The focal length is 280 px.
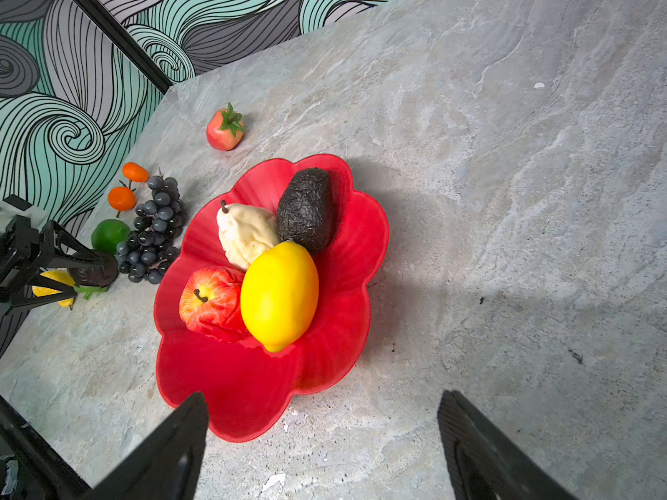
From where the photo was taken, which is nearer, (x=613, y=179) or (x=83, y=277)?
(x=613, y=179)

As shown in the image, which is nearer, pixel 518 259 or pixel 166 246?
pixel 518 259

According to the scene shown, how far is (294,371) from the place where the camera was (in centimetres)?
22.9

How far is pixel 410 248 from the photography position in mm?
263

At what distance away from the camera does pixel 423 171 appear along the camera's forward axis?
0.297 m

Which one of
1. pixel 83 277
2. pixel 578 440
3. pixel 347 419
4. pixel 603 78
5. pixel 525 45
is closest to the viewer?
pixel 578 440

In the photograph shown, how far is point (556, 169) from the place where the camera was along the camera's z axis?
250 millimetres

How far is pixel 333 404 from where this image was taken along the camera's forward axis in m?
0.229

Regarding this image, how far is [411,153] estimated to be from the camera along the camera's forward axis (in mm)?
315

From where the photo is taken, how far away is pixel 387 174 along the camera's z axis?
313 mm

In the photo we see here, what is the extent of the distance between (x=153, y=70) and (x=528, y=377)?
97.2cm

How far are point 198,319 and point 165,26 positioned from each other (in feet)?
2.357

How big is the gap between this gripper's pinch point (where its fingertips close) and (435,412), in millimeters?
143

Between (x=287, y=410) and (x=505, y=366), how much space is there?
17.0cm

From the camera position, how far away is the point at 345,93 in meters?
0.416

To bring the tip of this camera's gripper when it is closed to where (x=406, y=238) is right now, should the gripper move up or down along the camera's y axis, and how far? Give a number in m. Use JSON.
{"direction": "up", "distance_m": 0.060}

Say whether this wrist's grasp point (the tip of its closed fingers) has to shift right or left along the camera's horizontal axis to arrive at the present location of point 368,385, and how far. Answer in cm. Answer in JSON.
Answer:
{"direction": "right", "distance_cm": 3.2}

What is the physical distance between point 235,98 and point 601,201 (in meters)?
0.574

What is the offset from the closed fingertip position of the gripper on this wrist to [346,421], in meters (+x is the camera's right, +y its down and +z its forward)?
(0.014, 0.074, 0.125)

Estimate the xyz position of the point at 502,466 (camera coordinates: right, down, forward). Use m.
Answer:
(0.037, 0.045, 0.065)

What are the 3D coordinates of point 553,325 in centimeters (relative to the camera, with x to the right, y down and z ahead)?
(14.9, 4.8, 20.1)

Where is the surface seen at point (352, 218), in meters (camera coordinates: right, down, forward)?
(0.017, -0.028, 0.267)

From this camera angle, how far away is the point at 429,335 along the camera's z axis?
226 millimetres

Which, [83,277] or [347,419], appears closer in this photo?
[347,419]

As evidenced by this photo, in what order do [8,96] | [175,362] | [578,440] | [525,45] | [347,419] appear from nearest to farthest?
[578,440] → [347,419] → [175,362] → [525,45] → [8,96]

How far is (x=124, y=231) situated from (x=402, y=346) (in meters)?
0.451

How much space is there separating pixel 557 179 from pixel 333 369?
23.4cm
